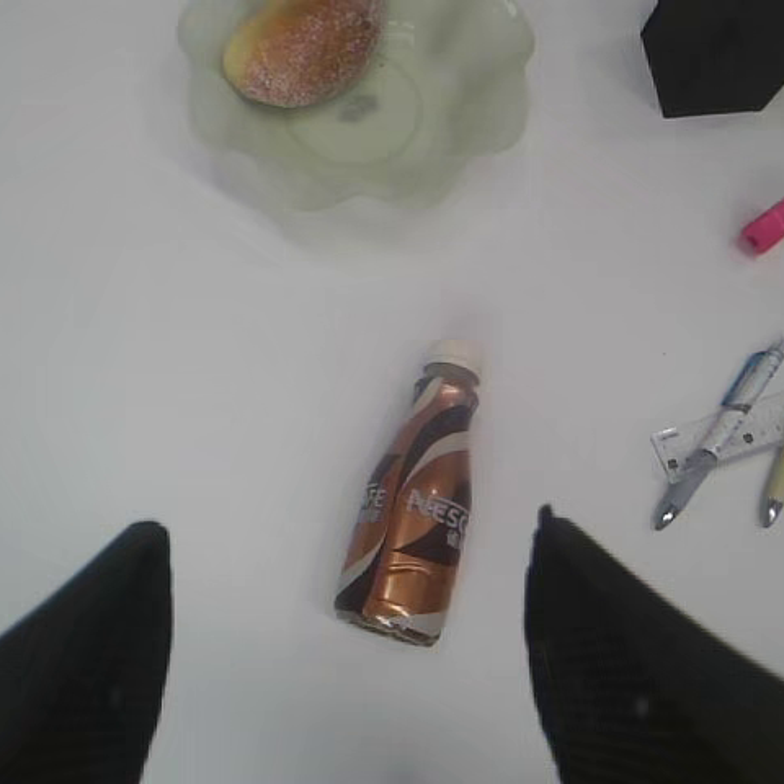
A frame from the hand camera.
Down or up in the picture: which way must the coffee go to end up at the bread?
Up

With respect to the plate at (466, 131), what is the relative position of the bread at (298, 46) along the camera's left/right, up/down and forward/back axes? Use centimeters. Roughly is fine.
Left 11 centimeters, up 4 centimeters and back 3 centimeters

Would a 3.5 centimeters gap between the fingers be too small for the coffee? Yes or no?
Yes

